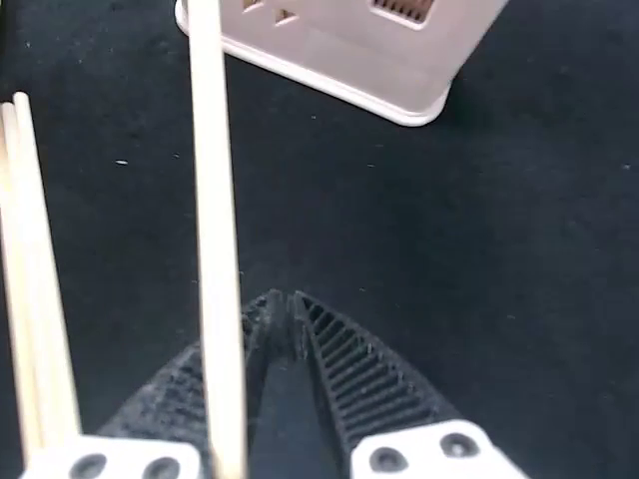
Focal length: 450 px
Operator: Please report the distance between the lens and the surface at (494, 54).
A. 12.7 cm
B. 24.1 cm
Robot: B
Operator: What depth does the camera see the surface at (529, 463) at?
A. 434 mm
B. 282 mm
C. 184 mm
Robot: C
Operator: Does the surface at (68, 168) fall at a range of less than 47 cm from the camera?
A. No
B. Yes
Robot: B
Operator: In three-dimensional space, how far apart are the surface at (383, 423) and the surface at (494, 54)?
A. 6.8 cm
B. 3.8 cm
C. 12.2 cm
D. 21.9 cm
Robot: D
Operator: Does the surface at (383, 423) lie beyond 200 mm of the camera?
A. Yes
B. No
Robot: B
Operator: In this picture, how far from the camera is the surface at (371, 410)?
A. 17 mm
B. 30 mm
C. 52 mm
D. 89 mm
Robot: D
